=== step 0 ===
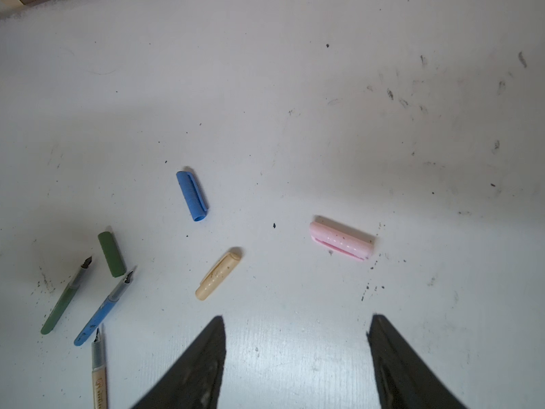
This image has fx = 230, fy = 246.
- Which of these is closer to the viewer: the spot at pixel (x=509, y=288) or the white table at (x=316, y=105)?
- The spot at pixel (x=509, y=288) is nearer.
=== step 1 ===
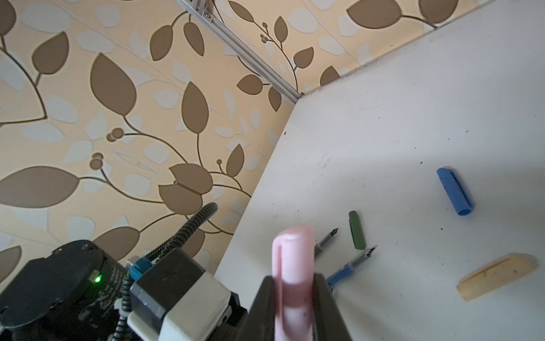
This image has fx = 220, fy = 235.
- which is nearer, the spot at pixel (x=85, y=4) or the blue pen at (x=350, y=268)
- The blue pen at (x=350, y=268) sits closer.
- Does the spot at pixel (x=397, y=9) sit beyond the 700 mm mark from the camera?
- No.
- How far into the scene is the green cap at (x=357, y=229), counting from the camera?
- It's 313 mm away.
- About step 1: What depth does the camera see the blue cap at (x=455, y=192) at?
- It's roughly 222 mm from the lens.
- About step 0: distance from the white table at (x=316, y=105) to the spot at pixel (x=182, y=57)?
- It's about 194 mm.
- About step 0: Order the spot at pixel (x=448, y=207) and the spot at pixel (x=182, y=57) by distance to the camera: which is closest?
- It looks like the spot at pixel (x=448, y=207) is nearer.
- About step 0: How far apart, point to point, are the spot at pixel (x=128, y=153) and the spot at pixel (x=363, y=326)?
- roughly 337 mm
